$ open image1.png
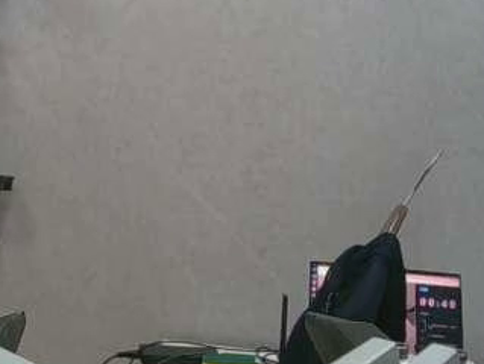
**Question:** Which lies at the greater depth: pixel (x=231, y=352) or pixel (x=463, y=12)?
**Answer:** pixel (x=463, y=12)

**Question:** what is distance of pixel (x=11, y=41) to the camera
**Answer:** roughly 1.54m

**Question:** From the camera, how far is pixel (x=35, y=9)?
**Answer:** roughly 1.54m

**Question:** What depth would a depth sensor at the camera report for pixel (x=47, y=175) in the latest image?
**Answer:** roughly 1.55m

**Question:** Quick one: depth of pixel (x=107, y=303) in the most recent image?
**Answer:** roughly 1.56m

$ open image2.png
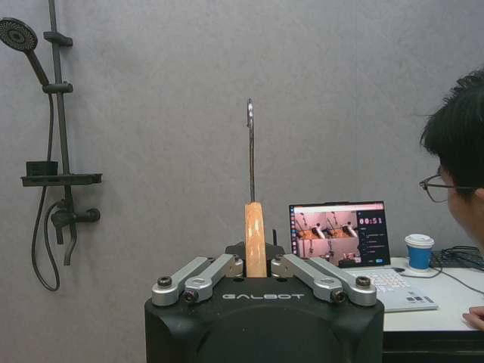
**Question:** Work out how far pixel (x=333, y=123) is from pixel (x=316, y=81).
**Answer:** roughly 0.18m

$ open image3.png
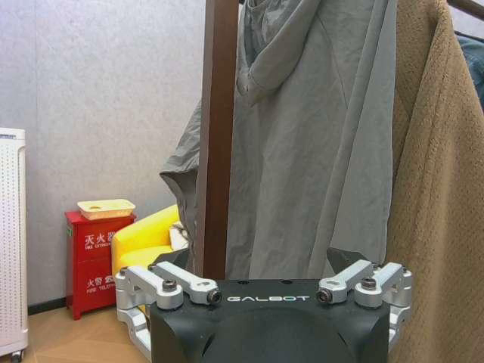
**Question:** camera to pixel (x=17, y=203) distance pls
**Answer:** roughly 1.26m

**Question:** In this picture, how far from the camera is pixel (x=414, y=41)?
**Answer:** roughly 0.31m

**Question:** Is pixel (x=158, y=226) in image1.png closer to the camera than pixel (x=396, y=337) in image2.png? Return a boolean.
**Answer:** false

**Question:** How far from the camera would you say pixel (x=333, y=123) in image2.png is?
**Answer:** roughly 1.21m

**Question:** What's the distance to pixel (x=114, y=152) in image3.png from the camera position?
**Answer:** roughly 1.91m

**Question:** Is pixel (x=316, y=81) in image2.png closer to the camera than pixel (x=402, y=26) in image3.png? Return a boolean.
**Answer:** false

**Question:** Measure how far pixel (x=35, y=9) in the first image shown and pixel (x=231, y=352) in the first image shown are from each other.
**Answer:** roughly 1.02m

